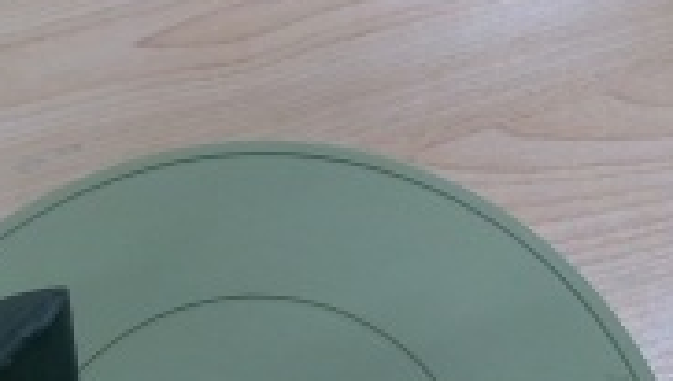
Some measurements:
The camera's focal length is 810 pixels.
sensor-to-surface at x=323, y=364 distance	14.9 centimetres
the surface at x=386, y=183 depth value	17.3 centimetres
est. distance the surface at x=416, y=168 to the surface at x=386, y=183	0.7 centimetres
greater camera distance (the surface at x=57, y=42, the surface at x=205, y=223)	the surface at x=57, y=42
